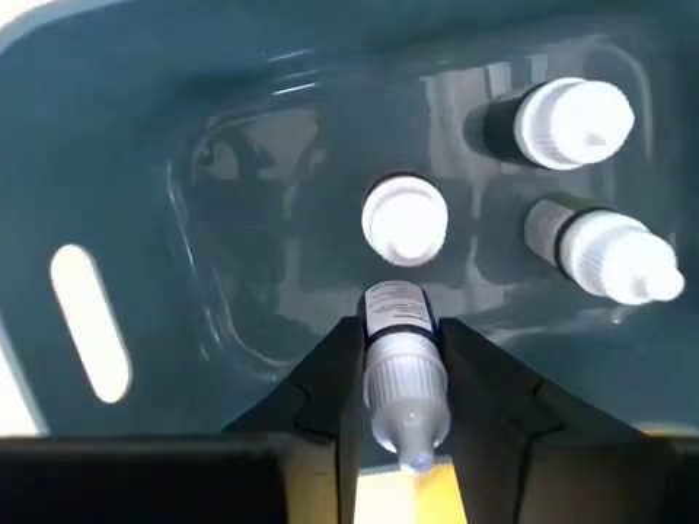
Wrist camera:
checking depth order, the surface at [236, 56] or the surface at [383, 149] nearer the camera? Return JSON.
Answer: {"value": "surface at [236, 56]"}
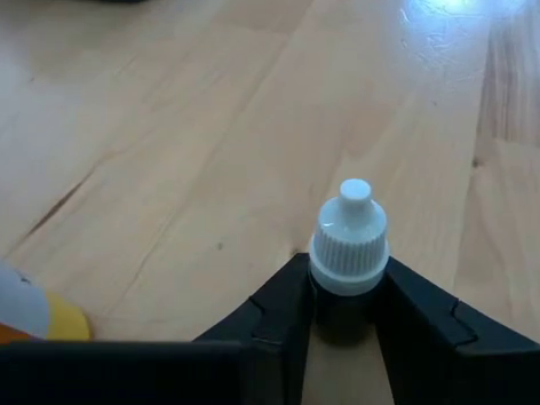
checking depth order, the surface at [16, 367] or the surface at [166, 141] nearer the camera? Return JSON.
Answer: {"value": "surface at [16, 367]"}
